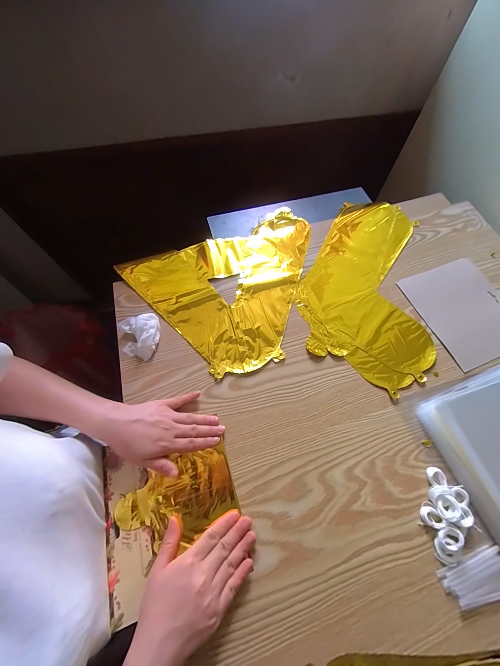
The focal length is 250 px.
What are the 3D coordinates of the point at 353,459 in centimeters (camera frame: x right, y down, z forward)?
(15.0, 18.3, 36.3)

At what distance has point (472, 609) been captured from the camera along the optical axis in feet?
0.97

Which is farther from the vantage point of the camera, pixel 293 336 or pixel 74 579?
pixel 293 336

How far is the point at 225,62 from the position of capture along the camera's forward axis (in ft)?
1.96

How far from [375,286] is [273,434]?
345mm

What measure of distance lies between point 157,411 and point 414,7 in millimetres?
1176

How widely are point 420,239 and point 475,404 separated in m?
0.36

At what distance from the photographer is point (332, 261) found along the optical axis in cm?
52.5

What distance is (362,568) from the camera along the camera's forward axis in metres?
0.31

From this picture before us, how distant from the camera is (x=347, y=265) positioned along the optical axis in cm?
51.8

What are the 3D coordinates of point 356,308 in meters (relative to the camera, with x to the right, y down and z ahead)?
(0.200, -0.046, 0.471)

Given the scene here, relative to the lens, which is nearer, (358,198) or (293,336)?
(293,336)

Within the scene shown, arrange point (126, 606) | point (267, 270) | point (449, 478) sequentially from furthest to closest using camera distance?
point (267, 270) > point (449, 478) > point (126, 606)

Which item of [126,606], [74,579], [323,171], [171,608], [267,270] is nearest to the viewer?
[74,579]

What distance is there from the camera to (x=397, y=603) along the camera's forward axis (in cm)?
30.0

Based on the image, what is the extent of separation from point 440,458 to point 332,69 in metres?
1.05

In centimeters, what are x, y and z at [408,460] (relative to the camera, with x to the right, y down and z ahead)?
(23.0, 18.5, 36.4)

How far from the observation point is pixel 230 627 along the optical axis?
0.29 m

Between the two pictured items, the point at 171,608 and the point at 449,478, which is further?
the point at 449,478

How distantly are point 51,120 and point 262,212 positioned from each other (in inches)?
22.57

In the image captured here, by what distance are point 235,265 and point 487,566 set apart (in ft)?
1.87

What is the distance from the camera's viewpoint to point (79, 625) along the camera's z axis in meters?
0.19

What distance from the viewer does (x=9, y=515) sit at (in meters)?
0.18
